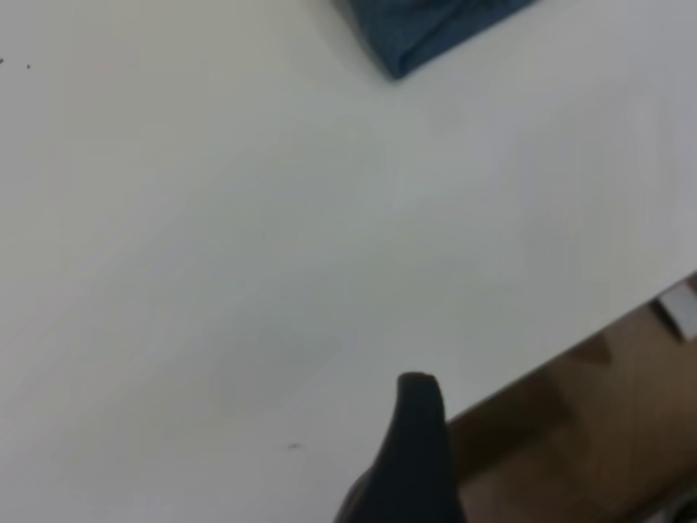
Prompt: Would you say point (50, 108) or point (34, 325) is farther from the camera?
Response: Point (50, 108).

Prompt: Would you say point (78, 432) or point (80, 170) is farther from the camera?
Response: Point (80, 170).

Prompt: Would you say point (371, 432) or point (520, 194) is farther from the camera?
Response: Point (520, 194).

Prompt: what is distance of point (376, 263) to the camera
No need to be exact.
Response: 430 millimetres.

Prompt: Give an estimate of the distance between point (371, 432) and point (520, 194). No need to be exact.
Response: 186 millimetres.

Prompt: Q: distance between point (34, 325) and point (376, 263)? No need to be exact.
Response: 218 millimetres.

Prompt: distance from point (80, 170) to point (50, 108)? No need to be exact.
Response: 63 millimetres.

